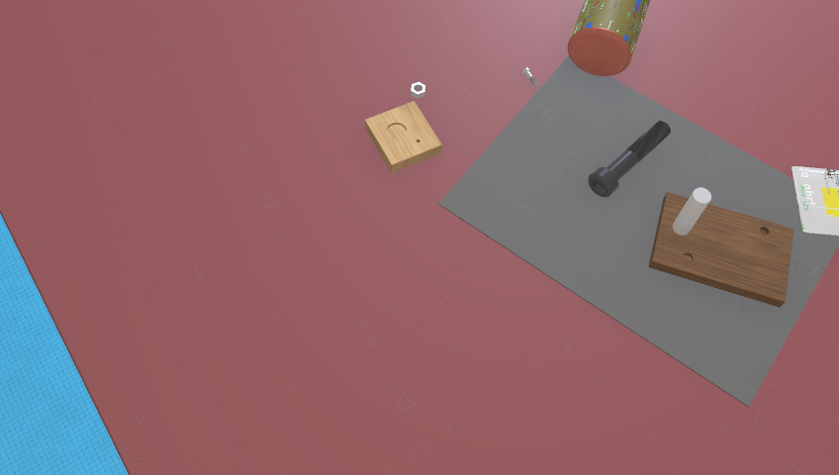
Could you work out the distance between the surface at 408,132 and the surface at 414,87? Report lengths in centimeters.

7

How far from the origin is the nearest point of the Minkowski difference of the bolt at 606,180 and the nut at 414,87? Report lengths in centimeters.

21

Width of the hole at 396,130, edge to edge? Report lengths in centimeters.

2

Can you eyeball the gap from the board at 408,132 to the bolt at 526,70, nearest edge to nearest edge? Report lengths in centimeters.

14

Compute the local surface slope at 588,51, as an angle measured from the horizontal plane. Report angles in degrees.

90

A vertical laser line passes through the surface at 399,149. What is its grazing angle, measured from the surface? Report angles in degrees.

90

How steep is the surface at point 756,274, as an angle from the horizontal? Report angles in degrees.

0

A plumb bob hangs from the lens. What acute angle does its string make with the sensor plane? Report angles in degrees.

61

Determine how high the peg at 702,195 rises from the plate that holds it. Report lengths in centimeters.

6

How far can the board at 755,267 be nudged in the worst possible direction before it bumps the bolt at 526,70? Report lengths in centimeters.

20

